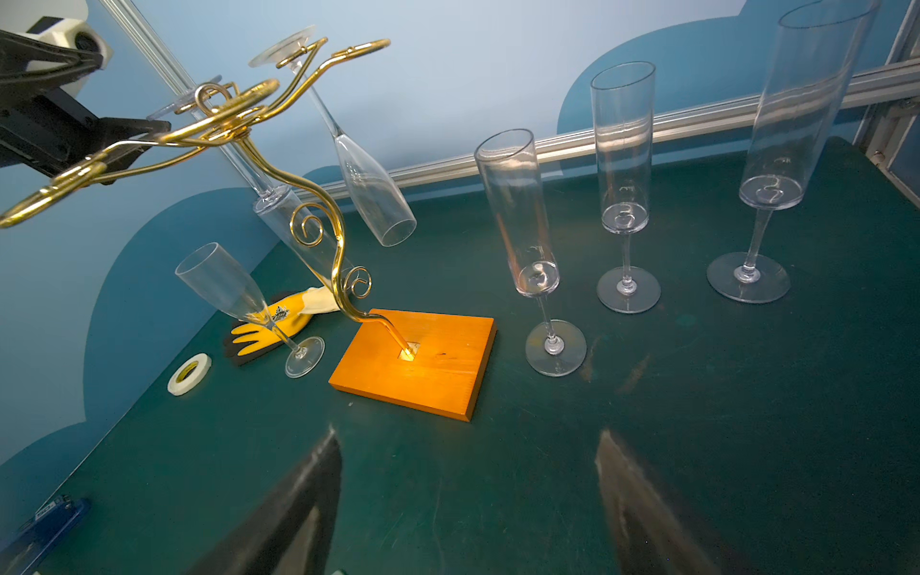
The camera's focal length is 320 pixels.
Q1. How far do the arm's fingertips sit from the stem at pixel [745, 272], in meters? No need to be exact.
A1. 0.42

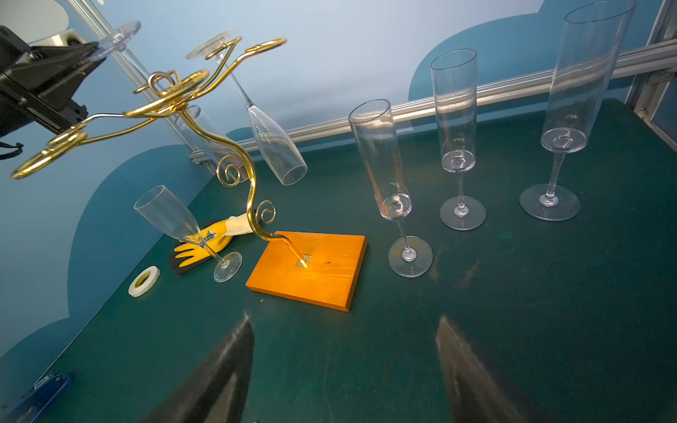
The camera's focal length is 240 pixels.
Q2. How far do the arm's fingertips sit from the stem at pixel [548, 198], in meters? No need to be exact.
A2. 0.42

